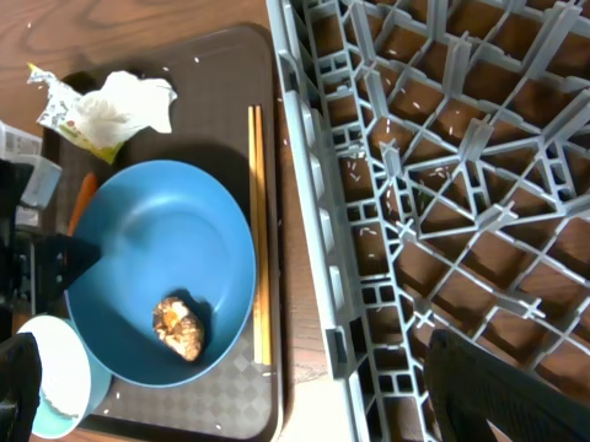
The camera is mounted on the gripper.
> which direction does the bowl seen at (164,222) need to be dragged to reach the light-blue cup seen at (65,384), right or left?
left
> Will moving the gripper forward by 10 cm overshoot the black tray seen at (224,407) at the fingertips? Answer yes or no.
no
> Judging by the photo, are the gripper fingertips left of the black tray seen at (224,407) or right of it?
right
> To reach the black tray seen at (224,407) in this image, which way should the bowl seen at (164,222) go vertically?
down
